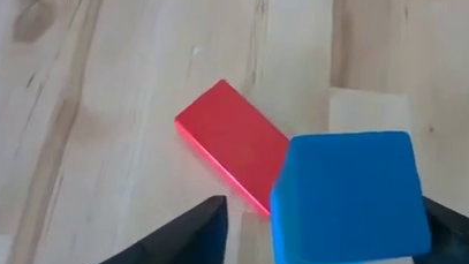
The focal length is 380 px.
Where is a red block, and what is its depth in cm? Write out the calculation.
Location: (221, 123)
Edge pixels: (220, 168), (267, 120)
Span in pixels = √((267 − 220)² + (168 − 120)²) = 67 px
Actual span ≈ 3.0 cm
Distance = focal length × actual span / span in pixels = 380 × 3.0 / 67 = 17.0 cm
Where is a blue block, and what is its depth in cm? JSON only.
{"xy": [349, 219], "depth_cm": 8.3}
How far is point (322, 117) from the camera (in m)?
0.191
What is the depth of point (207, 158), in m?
0.166
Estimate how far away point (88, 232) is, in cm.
16.0
